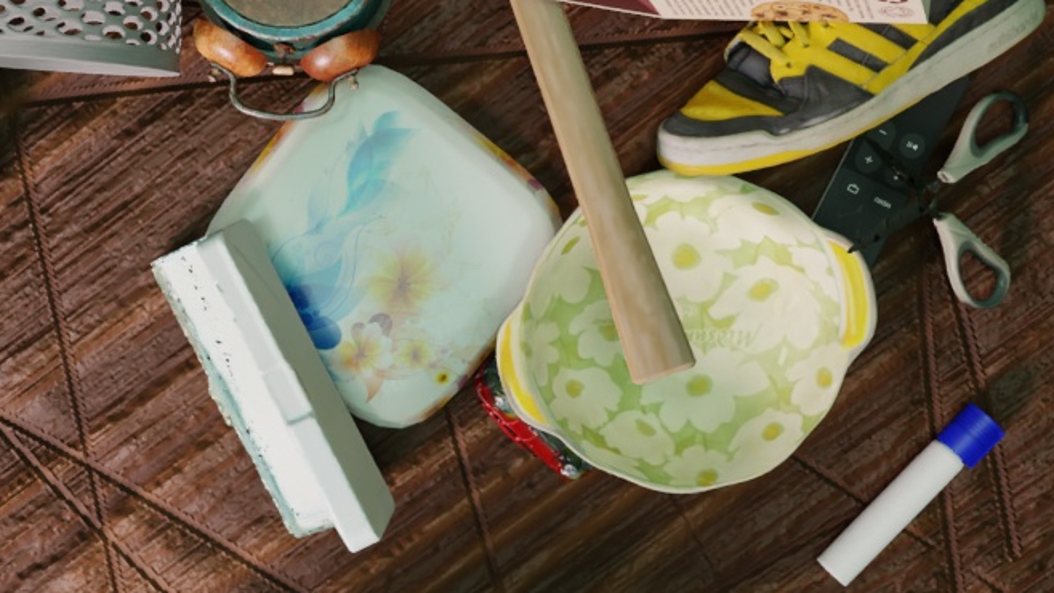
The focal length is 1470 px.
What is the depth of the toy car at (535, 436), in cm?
89.0
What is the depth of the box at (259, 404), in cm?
86.5
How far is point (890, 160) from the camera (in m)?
0.878
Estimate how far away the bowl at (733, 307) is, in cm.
87.2
